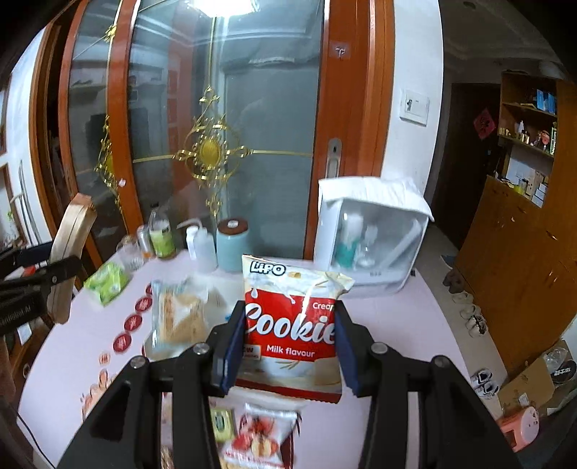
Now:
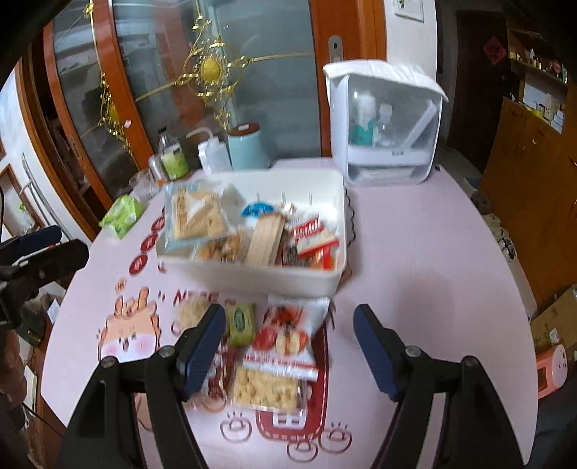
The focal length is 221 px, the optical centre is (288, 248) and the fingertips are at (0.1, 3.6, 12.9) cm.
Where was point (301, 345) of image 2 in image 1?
[272, 451]
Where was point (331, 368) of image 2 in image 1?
[295, 463]
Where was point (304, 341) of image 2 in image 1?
[274, 448]
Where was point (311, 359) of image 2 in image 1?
[280, 461]
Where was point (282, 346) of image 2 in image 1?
[257, 449]
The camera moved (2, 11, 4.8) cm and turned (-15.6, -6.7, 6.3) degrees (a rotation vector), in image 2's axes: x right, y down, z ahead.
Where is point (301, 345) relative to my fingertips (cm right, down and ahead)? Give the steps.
Match in image 1: (272, 451)
Lens distortion: too large to triangulate
Estimated depth ≈ 23.9 cm
Right of the camera ≈ 1.5 cm
Down from the camera ≈ 11.3 cm
Offset = (right, down, depth) − fingertips = (1.5, 11.3, 23.9) − (0.1, 3.6, 12.9) = (1.4, 7.7, 11.0) cm
Between the fingers? no
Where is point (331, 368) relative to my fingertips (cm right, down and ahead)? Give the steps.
Match in image 1: (295, 463)
Lens distortion: too large to triangulate
Estimated depth ≈ 25.7 cm
Right of the camera ≈ 5.7 cm
Down from the camera ≈ 15.9 cm
Offset = (right, down, depth) − fingertips = (5.7, 15.9, 25.7) − (0.1, 3.6, 12.9) = (5.6, 12.3, 12.8) cm
Between the fingers? no
